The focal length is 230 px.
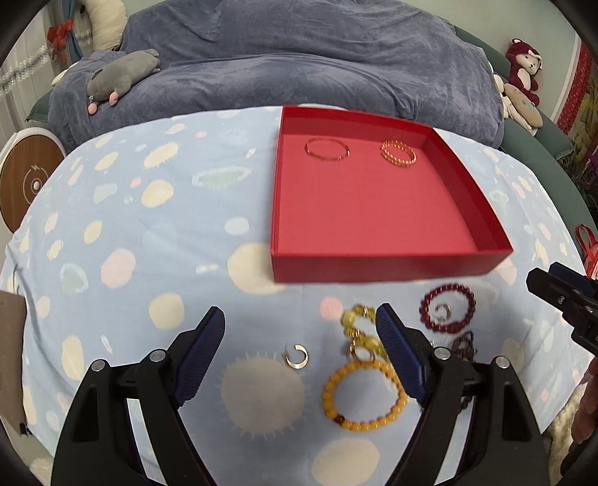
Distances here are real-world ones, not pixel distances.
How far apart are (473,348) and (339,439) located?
14.8 centimetres

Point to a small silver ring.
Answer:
(297, 356)

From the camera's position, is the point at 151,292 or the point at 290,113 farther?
the point at 290,113

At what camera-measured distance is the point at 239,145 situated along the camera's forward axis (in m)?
0.304

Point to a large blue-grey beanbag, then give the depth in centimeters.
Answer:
(298, 62), 73.3 centimeters

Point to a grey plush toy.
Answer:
(120, 76)

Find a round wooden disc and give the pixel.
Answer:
[28,183]

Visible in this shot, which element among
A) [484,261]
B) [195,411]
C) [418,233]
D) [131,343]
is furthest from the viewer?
[418,233]

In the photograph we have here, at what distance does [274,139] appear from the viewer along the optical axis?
31.4 centimetres

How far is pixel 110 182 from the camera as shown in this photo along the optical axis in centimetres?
25.7

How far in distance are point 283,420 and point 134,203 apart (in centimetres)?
28.2

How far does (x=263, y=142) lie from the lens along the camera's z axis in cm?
30.9

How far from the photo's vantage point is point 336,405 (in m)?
0.138

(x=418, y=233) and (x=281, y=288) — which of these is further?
(x=418, y=233)

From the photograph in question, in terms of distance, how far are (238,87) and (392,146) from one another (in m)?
0.623

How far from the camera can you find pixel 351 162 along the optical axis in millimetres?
291

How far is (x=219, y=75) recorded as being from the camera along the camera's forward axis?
67.6cm

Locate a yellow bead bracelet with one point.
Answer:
(364, 393)

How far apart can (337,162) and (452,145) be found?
299 millimetres

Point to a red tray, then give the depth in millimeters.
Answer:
[389,269], 172 millimeters

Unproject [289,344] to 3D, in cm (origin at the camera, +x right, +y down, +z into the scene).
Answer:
(-0.7, 7.6, 16.4)

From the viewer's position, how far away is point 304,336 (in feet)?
0.553

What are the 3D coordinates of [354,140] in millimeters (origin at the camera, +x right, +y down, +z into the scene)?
(84, -156, 325)
